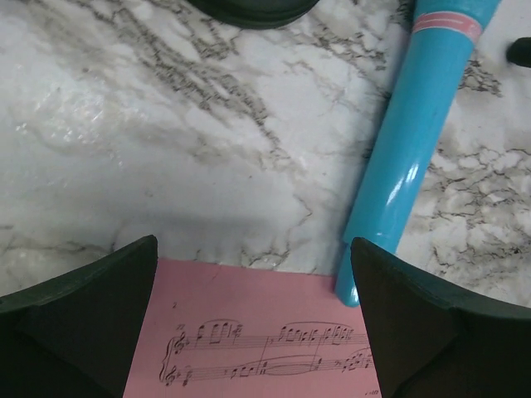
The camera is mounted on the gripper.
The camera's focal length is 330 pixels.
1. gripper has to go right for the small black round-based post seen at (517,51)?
yes
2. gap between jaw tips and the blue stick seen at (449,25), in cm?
16.0
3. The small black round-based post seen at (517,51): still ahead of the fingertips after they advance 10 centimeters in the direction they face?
yes
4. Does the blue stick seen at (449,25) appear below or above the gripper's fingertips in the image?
above
